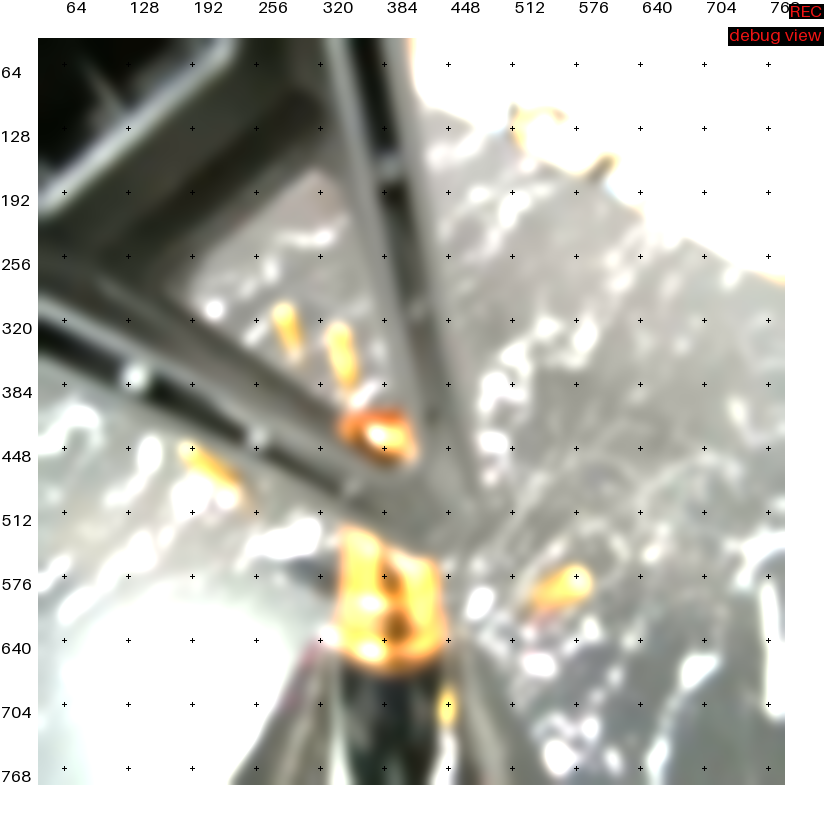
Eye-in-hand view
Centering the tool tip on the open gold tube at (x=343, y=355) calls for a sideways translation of 4.4 centimeters to the left.
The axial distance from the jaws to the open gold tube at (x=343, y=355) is 26.7 centimeters.
